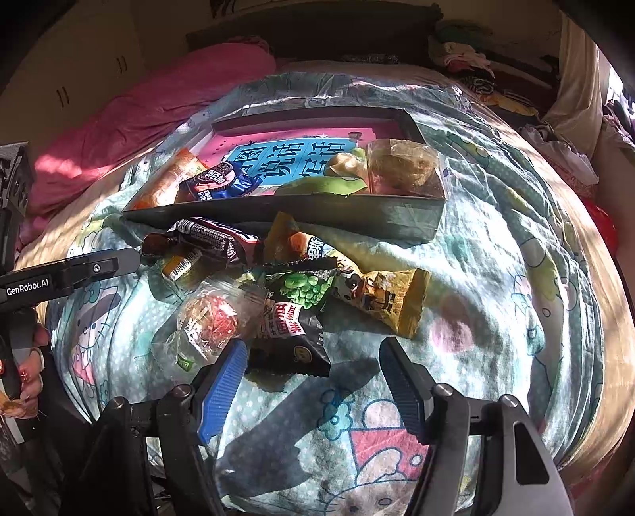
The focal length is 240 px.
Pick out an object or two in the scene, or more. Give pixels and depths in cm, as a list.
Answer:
- black crinkled snack packet (291, 337): 12.3 cm

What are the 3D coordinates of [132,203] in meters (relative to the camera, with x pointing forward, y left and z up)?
(0.207, 0.203, 0.082)

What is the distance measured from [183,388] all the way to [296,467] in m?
0.080

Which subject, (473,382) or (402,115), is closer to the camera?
(473,382)

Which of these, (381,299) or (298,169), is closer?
(381,299)

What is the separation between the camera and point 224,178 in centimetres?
19.8

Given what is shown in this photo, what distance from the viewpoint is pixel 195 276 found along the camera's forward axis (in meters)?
0.168

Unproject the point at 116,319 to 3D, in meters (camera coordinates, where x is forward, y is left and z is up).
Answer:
(0.157, 0.171, -0.036)

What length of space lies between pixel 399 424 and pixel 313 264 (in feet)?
0.341

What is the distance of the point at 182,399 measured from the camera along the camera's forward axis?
68mm

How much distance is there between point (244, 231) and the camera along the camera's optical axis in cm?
18.4

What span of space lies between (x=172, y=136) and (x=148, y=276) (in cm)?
41.2

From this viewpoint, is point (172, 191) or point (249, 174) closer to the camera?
point (172, 191)

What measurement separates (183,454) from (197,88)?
2.919 ft

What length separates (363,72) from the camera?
0.770 metres

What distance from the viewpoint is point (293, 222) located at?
16.7cm

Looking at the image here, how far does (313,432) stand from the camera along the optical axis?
0.112m

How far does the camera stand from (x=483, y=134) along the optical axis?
309mm
